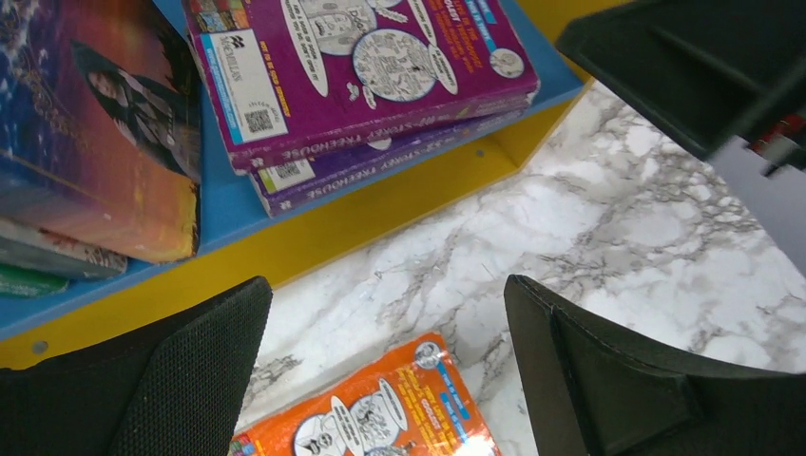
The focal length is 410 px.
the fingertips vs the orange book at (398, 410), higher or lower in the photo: Higher.
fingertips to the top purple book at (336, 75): 0.14 m.
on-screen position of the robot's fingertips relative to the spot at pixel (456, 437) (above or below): Above.
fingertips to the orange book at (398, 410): 0.21 m.
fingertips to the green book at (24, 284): 0.18 m.
